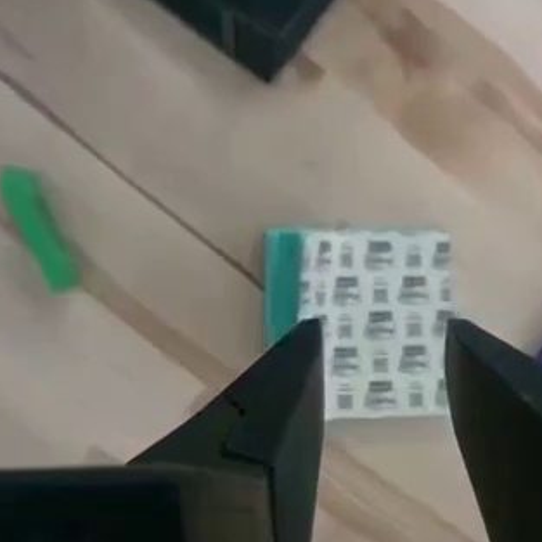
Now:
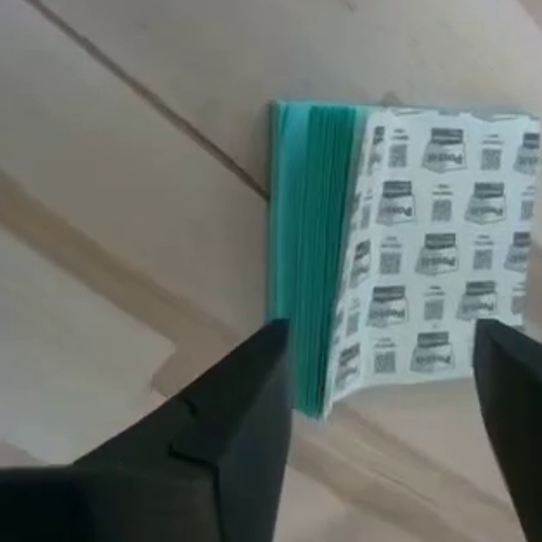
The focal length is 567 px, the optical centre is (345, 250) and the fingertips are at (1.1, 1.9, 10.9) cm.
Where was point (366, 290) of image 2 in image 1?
[327, 348]
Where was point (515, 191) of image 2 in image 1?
[434, 281]
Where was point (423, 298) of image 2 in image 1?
[371, 356]
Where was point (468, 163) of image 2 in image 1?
[396, 264]
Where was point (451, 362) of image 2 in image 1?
[395, 403]
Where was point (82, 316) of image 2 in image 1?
[148, 363]
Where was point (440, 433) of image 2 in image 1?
[395, 460]
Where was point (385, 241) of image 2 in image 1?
[341, 316]
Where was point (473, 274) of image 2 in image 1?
[407, 340]
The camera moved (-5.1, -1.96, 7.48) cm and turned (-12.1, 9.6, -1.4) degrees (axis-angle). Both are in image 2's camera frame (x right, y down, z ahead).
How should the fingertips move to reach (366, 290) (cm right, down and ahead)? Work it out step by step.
In image 1: (327, 348)
Lens distortion: small
With the camera's turn undone = (327, 348) rotated by (12.1, -9.6, 1.4) degrees = (230, 226)
Shift in x = 230 - 366 = -136 px
Pixels from centre = 230 - 345 = -115 px
Depth = (focal length * move right - pixels from centre * move ahead) / shift = (567 * (-5.1) - (-115) * 7.48) / (-136) = (-2891.7 - (-860.2)) / (-136) = -2031.5 / (-136) = 14.9 cm
Right of the camera = (x - centre x) * depth / focal length = (366 - 345) * 14.9 / 567 = 0.6 cm
Down from the camera = (y - centre y) * depth / focal length = (290 - 250) * 14.9 / 567 = 1.1 cm
Offset = (right, down, depth) - fingertips = (0.6, 1.1, 14.9) - (1.1, 1.9, 10.9) = (-0.5, -0.8, 4.0) cm
Would the fingertips close on that exact spot? no
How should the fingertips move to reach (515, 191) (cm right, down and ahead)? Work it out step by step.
In image 1: (434, 281)
Lens distortion: small
With the camera's turn undone = (434, 281) rotated by (12.1, -9.6, 1.4) degrees = (339, 162)
Shift in x = 339 - 515 = -176 px
Pixels from centre = 339 - 345 = -6 px
Depth = (focal length * move right - pixels from centre * move ahead) / shift = (567 * (-5.1) - (-6) * 7.48) / (-176) = (-2891.7 - (-44.88)) / (-176) = -2846.82 / (-176) = 16.2 cm
Right of the camera = (x - centre x) * depth / focal length = (515 - 345) * 16.2 / 567 = 4.9 cm
Down from the camera = (y - centre y) * depth / focal length = (191 - 250) * 16.2 / 567 = -1.7 cm
Offset = (right, down, depth) - fingertips = (4.9, -1.7, 16.2) - (1.1, 1.9, 10.9) = (3.8, -3.6, 5.3) cm
Would the fingertips close on that exact spot? no
